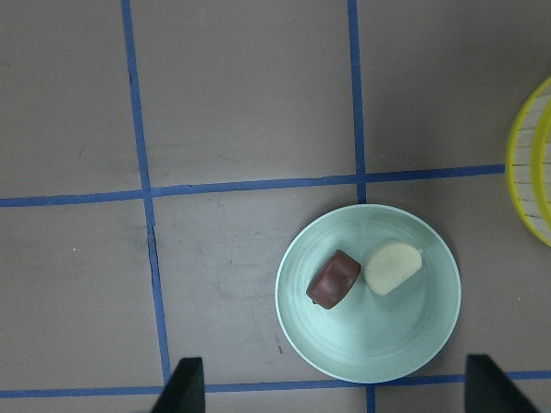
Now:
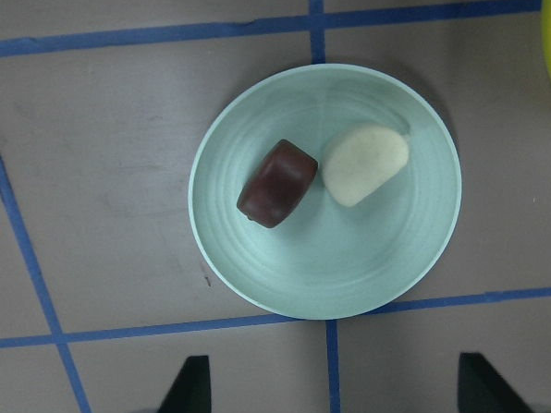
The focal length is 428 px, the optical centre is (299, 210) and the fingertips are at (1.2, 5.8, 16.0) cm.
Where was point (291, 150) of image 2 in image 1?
[344, 256]
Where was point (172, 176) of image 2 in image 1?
[264, 271]
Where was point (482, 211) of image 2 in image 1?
[480, 305]
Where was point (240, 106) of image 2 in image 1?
[313, 228]
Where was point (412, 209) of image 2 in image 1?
[427, 301]
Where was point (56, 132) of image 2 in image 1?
[194, 241]
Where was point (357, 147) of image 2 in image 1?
[387, 255]
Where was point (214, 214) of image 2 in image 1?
[290, 299]
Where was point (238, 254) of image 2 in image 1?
[304, 329]
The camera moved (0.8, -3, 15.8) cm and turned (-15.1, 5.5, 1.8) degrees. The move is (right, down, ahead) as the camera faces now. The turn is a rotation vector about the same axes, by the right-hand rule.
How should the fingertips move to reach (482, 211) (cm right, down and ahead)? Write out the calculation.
In image 1: (480, 305)
Lens distortion: small
With the camera's turn undone = (480, 305) rotated by (15.1, -5.5, -1.8) degrees = (431, 185)
Parallax in x = 431 - 482 = -51 px
Pixels from centre = 431 - 299 = 132 px
Depth = (focal length * move right - pixels from centre * move ahead) / parallax = (428 * 0.8 - 132 * 15.8) / (-51) = (342.4 - 2085.6) / (-51) = -1743.2 / (-51) = 34.2 cm
Right of the camera = (x - centre x) * depth / focal length = (482 - 299) * 34.2 / 428 = 14.6 cm
Down from the camera = (y - centre y) * depth / focal length = (211 - 210) * 34.2 / 428 = 0.1 cm
From the fingertips = (right, down, depth) - fingertips = (14.6, 0.1, 34.2) - (1.2, 5.8, 16.0) = (13.4, -5.7, 18.2) cm
Would the fingertips close on that exact spot? no
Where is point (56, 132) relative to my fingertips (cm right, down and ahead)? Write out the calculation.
In image 1: (194, 241)
Lens distortion: small
With the camera's turn undone = (194, 241) rotated by (15.1, -5.5, -1.8) degrees = (146, 130)
Parallax in x = 146 - 56 = 90 px
Pixels from centre = 146 - 299 = -153 px
Depth = (focal length * move right - pixels from centre * move ahead) / parallax = (428 * 0.8 - (-153) * 15.8) / 90 = (342.4 - (-2417.4)) / 90 = 2759.8 / 90 = 30.7 cm
Right of the camera = (x - centre x) * depth / focal length = (56 - 299) * 30.7 / 428 = -17.4 cm
Down from the camera = (y - centre y) * depth / focal length = (132 - 210) * 30.7 / 428 = -5.6 cm
From the fingertips = (right, down, depth) - fingertips = (-17.4, -5.6, 30.7) - (1.2, 5.8, 16.0) = (-18.6, -11.4, 14.7) cm
Would the fingertips close on that exact spot? no
